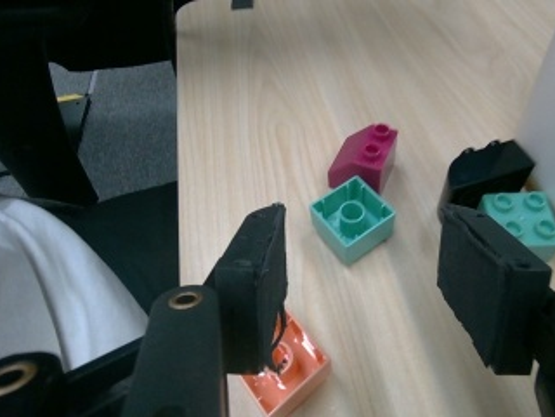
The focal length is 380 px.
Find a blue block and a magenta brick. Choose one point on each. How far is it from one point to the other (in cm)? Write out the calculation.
Blue block: pixel (352, 216), depth ≈ 19.8 cm
Magenta brick: pixel (365, 157), depth ≈ 19.9 cm
Gap in the image plane ≈ 3.2 cm
Depth gap = 19.9 - 19.8 = 0.1 cm
Straight-line distance = sqrt(gap in the image plane^2 + depth gap^2) = sqrt(3.2^2 + 0.1^2) = 3.2 cm
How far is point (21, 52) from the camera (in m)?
0.293
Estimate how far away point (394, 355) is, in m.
0.170
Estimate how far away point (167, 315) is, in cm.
6.2
